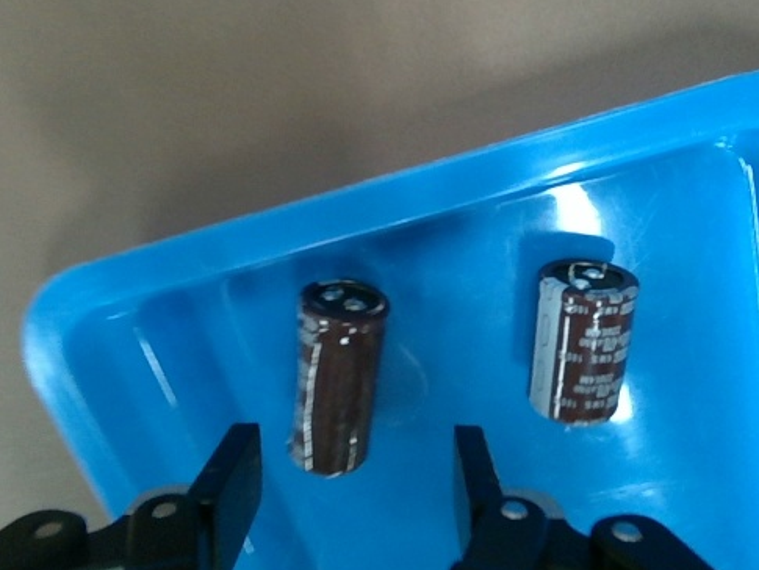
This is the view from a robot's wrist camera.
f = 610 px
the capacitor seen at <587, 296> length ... 5.2cm
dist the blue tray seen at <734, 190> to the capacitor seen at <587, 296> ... 6.2cm
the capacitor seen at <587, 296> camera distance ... 17.5cm
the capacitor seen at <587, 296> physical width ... 2.7cm
